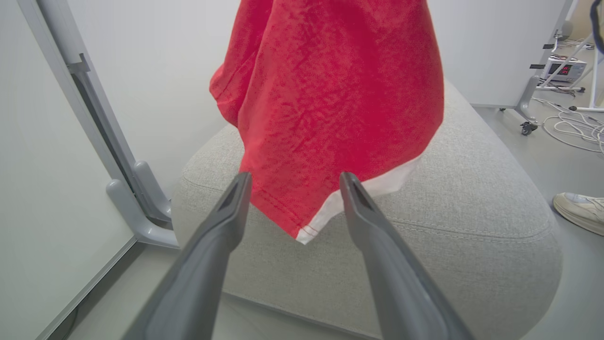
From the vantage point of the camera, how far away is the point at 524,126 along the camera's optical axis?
3.600ft

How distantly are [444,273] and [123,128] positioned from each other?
677 millimetres

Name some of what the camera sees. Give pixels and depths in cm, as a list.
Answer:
- clothing [339,95]: 14.9 cm
- seat [472,179]: 28.1 cm

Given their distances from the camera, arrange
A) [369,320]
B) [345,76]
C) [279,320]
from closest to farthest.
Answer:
[345,76] < [369,320] < [279,320]

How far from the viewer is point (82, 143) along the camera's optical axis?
1.475 feet

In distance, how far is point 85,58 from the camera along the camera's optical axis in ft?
1.434

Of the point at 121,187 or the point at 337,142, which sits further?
the point at 121,187

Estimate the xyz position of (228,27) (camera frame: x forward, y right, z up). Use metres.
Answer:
(0.853, -0.277, 0.504)

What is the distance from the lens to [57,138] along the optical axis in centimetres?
40.5

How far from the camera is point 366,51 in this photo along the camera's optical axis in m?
0.139

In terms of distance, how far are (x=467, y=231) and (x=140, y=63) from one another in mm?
727

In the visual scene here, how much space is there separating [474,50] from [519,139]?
0.482 meters

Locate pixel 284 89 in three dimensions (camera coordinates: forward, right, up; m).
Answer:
(0.149, -0.012, 0.047)

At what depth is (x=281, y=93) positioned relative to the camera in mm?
151

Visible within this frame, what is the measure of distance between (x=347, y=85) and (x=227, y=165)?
0.257m

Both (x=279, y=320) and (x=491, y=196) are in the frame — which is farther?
(x=279, y=320)

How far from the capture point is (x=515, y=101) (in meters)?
1.168

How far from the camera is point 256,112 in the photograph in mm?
165
